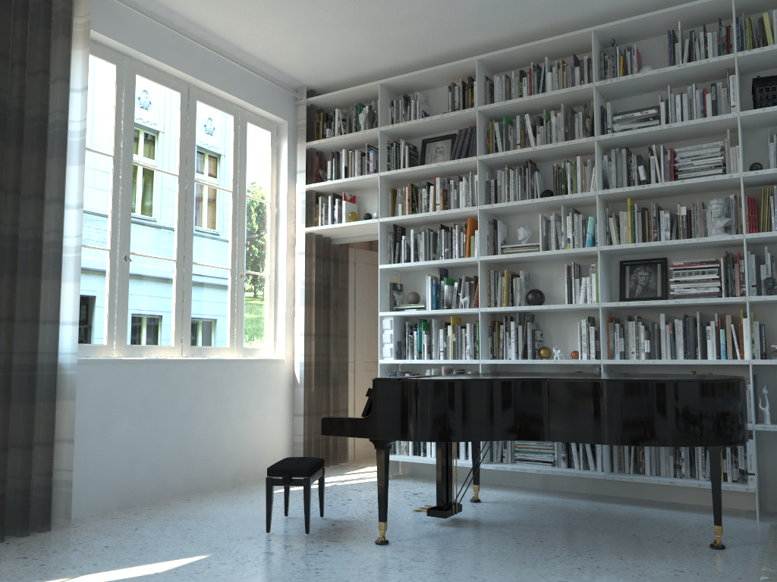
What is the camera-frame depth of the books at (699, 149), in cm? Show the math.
Opposite edges: (674, 155), (723, 148)
Real size across the view ≈ 31.5 cm
Apparent size = sqrt((723 - 674)^2 + (155 - 148)^2) = 49 px
Focal length ≈ 670 px
Distance from the camera = focal length * real size / apparent size = 670 * 31.5 / 49 = 430.7 cm
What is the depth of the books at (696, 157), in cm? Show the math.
Opposite edges: (675, 159), (722, 155)
Real size across the view ≈ 30.4 cm
Apparent size = sqrt((722 - 675)^2 + (159 - 155)^2) = 47 px
Distance from the camera = focal length * real size / apparent size = 670 * 30.4 / 47 = 433.4 cm
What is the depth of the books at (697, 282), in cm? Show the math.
Opposite edges: (669, 282), (720, 281)
Real size across the view ≈ 32.2 cm
Apparent size = sqrt((720 - 669)^2 + (282 - 281)^2) = 51 px
Distance from the camera = focal length * real size / apparent size = 670 * 32.2 / 51 = 423.0 cm
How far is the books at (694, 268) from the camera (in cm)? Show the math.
Opposite edges: (672, 271), (719, 267)
Real size across the view ≈ 30.1 cm
Apparent size = sqrt((719 - 672)^2 + (271 - 267)^2) = 47 px
Distance from the camera = focal length * real size / apparent size = 670 * 30.1 / 47 = 429.1 cm
